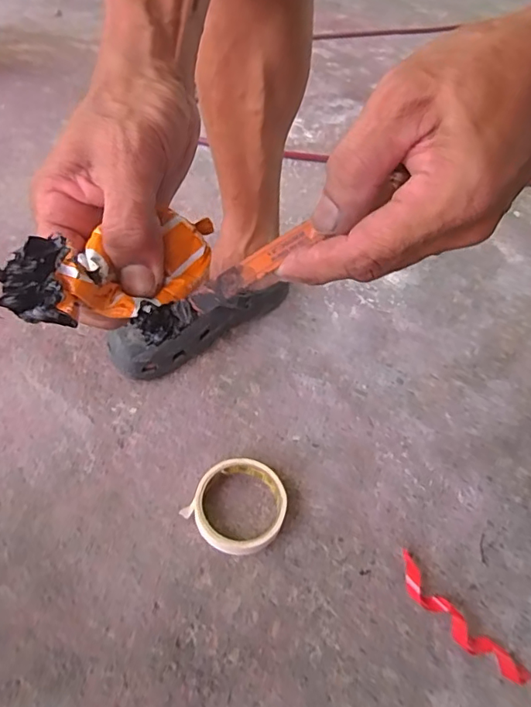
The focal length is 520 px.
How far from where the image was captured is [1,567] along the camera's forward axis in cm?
48.6

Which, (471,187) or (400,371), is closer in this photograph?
(471,187)

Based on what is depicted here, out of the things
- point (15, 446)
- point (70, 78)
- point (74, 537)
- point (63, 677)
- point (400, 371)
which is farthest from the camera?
point (70, 78)

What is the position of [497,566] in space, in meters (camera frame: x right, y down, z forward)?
(0.228, 0.209, 0.532)

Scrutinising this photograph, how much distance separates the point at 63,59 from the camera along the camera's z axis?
1.212 meters

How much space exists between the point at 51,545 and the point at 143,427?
0.147m

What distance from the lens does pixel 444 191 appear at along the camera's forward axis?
19.1 cm

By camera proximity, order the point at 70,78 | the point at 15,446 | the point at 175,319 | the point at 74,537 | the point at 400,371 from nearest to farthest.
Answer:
1. the point at 175,319
2. the point at 74,537
3. the point at 15,446
4. the point at 400,371
5. the point at 70,78

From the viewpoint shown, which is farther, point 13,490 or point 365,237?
point 13,490

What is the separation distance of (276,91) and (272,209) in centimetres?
15.7

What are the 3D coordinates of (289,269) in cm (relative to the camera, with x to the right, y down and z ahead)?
(1.1, -3.8, 23.0)

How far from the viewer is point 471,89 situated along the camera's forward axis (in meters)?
0.189

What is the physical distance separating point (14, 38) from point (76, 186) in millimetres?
1372

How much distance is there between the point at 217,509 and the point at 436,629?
0.226 meters

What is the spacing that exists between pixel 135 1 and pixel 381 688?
52.4cm

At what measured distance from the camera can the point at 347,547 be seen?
20.61 inches

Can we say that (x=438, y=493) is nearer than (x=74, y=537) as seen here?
No

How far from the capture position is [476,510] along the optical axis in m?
0.562

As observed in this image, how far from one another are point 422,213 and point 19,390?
1.767ft

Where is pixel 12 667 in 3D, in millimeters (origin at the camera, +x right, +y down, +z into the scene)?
(-207, 256, 438)

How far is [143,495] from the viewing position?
538 mm

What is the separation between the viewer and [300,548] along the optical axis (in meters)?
0.519

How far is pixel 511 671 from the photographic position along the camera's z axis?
1.541 ft
